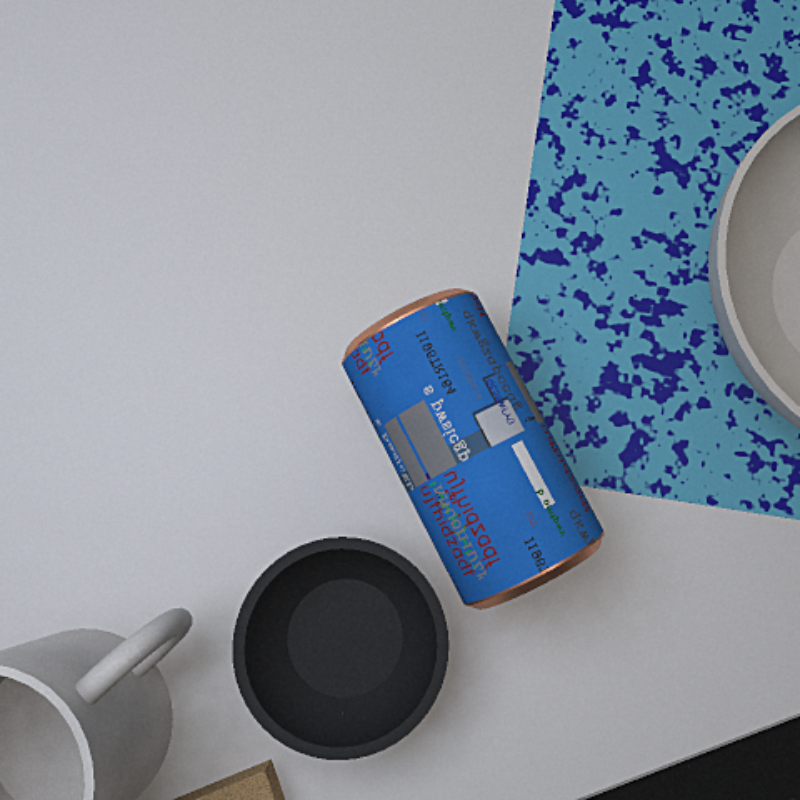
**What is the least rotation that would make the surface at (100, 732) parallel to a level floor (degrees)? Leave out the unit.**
90

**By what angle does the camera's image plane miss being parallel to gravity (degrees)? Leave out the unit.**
81

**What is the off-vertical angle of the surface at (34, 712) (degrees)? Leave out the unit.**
90

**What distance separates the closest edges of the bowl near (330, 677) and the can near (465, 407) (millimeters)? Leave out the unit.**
8

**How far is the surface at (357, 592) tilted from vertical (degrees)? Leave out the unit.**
90

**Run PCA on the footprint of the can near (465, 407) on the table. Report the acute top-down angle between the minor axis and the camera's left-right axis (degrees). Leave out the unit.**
29

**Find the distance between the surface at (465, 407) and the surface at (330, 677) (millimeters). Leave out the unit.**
138

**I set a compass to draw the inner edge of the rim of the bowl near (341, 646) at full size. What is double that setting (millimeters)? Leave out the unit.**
79

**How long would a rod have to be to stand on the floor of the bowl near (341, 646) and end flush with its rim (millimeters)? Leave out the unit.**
27

